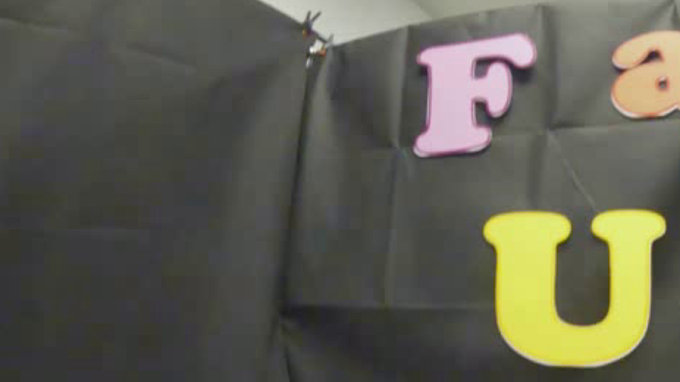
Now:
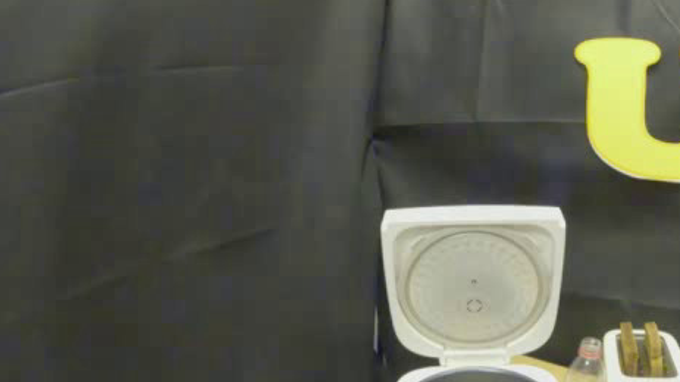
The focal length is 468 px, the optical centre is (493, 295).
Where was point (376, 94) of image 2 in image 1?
[285, 267]
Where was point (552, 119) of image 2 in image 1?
[462, 305]
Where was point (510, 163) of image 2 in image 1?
[419, 352]
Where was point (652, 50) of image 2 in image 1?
[562, 225]
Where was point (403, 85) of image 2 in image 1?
[311, 259]
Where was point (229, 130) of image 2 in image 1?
[135, 299]
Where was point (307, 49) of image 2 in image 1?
[215, 211]
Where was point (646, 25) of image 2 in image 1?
[557, 195]
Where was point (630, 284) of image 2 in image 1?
out of view
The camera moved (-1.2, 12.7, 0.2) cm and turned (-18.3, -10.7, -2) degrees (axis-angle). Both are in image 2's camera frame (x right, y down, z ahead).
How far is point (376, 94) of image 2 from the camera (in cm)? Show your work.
Same point in image 1: (285, 267)
Lens distortion: too large to triangulate
Estimated depth ≈ 110.8 cm
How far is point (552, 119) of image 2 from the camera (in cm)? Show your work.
Same point in image 1: (462, 305)
Lens distortion: too large to triangulate
Estimated depth ≈ 92.3 cm
